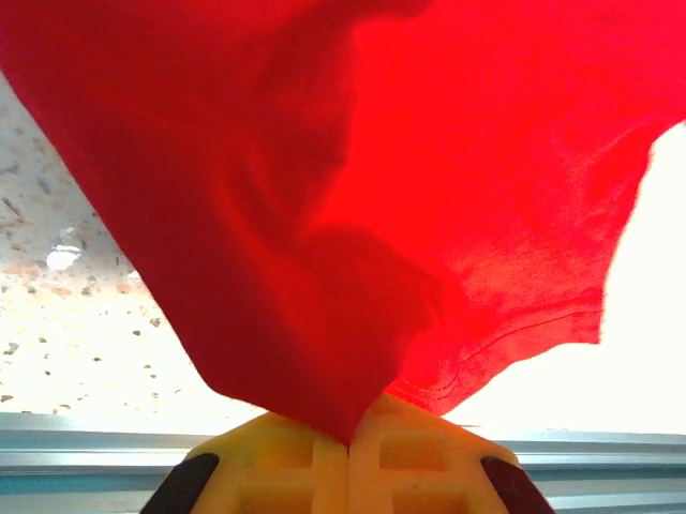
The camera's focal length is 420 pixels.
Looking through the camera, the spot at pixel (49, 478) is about 6.0 inches away.
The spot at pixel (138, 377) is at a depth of 5.1 inches.
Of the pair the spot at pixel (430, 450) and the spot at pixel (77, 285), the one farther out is the spot at pixel (77, 285).
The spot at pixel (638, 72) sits 5.3 inches from the camera.
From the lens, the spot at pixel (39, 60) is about 3.6 inches away.
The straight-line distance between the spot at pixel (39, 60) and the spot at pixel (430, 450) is 4.5 inches.
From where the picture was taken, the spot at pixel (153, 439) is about 6.2 inches away.
